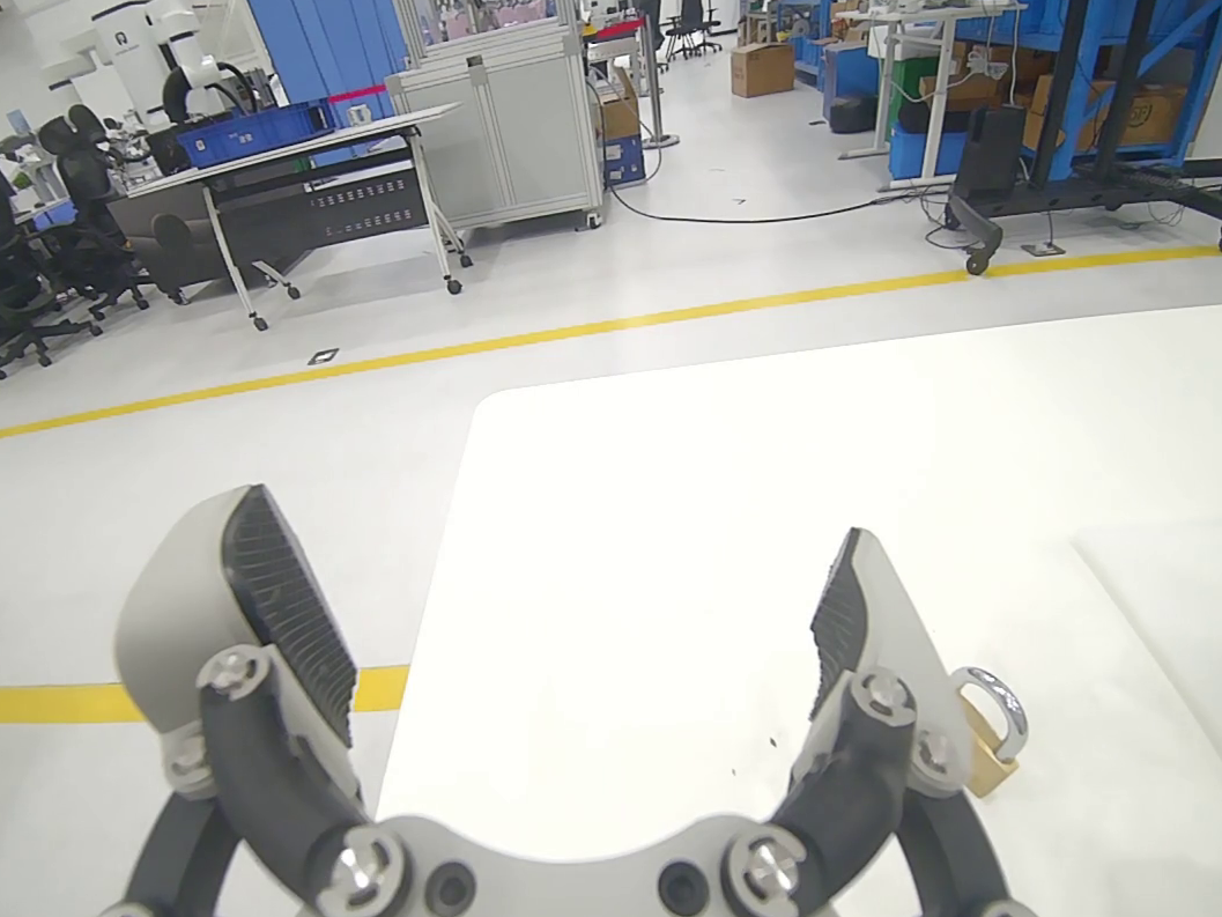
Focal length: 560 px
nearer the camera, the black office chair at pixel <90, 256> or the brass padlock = The brass padlock
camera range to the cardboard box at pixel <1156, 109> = 219.3 cm
